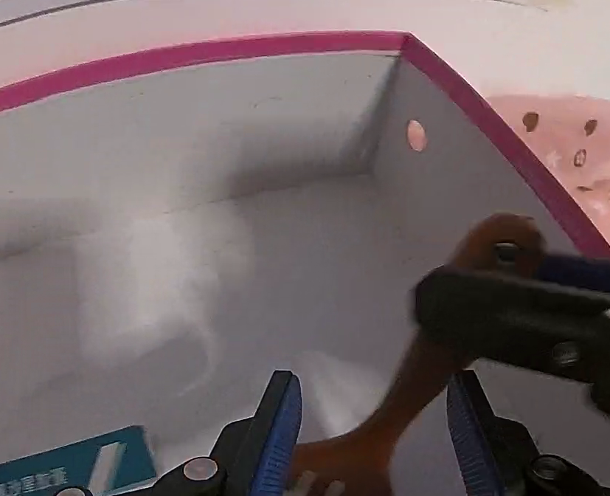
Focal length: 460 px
<question>From this vantage point, how far off is point (48, 313)?</question>
<answer>21.3 centimetres</answer>
<question>Which is the more distant of point (441, 435) and point (496, 293)?</question>
<answer>Point (441, 435)</answer>
<question>what's the real distance point (609, 304) to point (465, 156)</question>
<answer>14.7 centimetres</answer>
